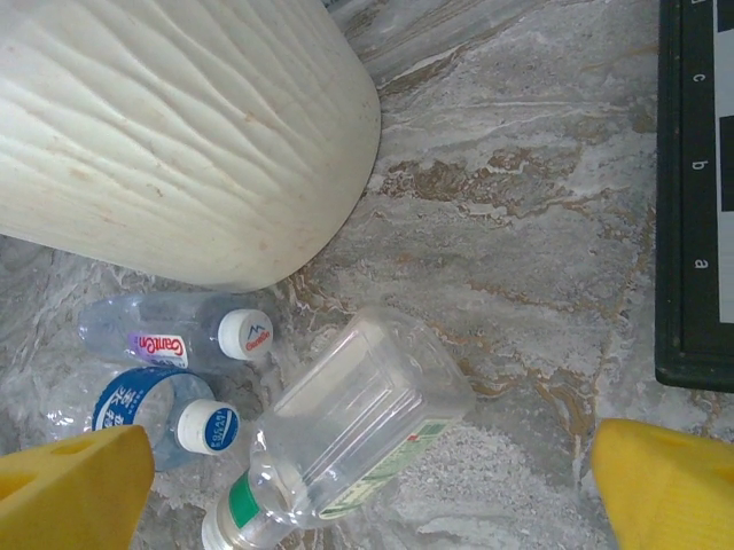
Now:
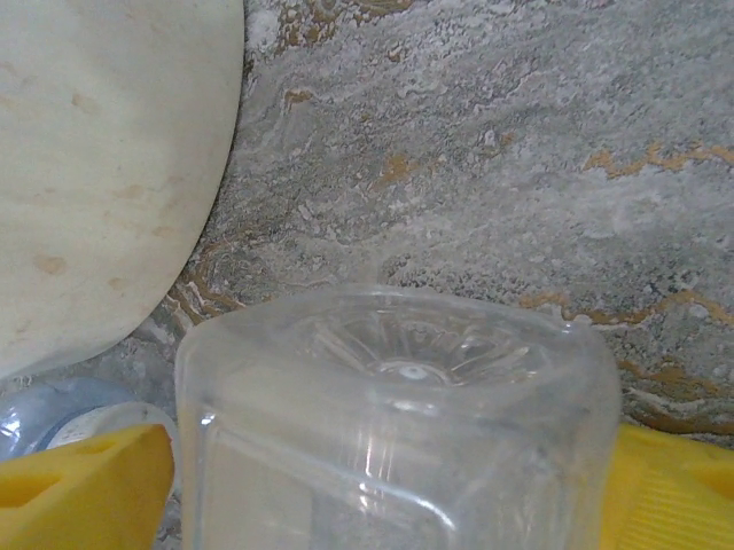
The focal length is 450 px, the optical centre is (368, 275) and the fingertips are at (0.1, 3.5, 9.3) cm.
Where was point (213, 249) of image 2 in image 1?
[318, 264]
